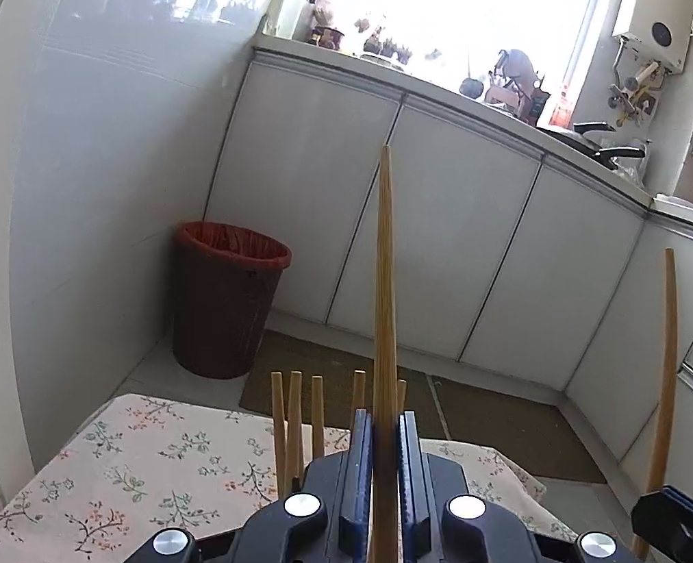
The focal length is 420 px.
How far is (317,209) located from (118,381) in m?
0.624

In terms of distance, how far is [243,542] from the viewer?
2.53 inches

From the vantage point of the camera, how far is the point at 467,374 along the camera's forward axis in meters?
1.221

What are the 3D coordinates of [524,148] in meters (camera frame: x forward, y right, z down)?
(1.002, 0.455, -0.357)

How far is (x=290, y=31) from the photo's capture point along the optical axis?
1094 millimetres

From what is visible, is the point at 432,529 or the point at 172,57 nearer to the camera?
the point at 432,529

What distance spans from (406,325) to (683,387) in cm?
76.0

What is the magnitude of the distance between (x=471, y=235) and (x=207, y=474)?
36.02 inches

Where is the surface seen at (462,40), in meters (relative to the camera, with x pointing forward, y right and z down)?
(1.482, 0.443, -1.000)

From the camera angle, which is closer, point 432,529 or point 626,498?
point 432,529

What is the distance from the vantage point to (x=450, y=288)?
1.123 m

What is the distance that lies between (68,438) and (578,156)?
51.99 inches

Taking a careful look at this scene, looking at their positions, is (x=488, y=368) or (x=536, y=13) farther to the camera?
(x=536, y=13)

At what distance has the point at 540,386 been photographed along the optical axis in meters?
1.224

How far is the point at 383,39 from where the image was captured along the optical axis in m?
1.456

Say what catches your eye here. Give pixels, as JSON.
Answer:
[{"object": "wooden chopstick", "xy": [386, 354]}]

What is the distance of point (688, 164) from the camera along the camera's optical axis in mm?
1165

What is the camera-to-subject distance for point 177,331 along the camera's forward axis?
0.916m
